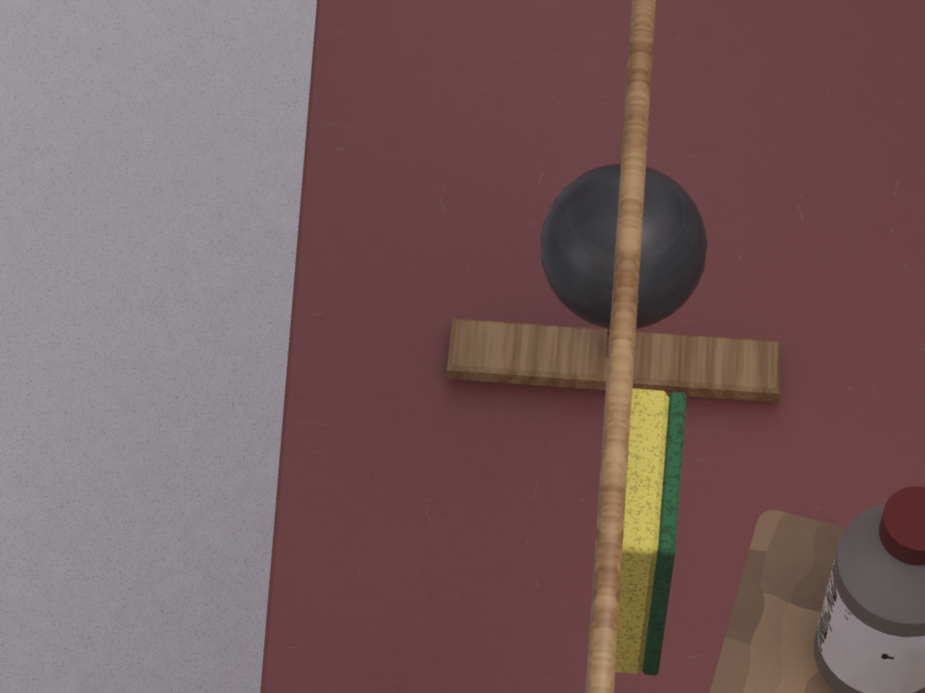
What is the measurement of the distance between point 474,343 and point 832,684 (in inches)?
9.39

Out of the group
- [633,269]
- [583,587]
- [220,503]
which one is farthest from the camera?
[220,503]

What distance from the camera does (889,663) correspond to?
1.030 m

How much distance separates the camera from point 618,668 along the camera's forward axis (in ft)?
2.941

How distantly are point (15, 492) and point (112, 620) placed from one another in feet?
0.494

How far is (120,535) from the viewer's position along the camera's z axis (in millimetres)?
1994

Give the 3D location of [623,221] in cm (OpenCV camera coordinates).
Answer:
(5.9, -4.5, 87.2)

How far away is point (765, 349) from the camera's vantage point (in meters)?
1.161

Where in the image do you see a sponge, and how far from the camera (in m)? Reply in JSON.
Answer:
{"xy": [649, 527], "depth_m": 0.821}

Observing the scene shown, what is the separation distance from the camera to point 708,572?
1.110 metres

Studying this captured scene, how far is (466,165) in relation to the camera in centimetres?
123.9

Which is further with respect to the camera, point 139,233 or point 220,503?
point 139,233

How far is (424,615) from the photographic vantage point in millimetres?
1099

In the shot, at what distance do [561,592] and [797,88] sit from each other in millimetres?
324

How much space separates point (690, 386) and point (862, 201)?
0.151 meters

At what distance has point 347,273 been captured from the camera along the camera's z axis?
1.203 m

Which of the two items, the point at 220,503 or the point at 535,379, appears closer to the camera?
the point at 535,379

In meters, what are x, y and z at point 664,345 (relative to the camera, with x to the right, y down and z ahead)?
(0.098, -0.001, 1.163)
